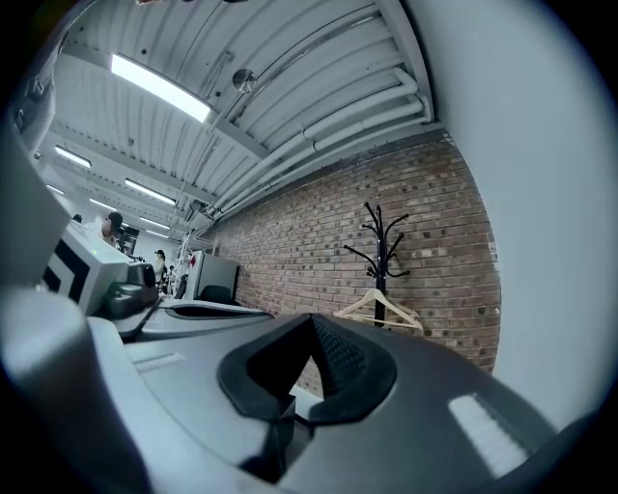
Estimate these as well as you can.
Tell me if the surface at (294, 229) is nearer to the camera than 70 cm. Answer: Nope.
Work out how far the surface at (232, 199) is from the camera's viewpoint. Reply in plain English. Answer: The z-distance from the camera to the surface at (232, 199) is 224 cm.
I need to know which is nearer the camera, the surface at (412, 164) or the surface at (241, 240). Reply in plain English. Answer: Between the surface at (412, 164) and the surface at (241, 240), the one closer to the camera is the surface at (412, 164).
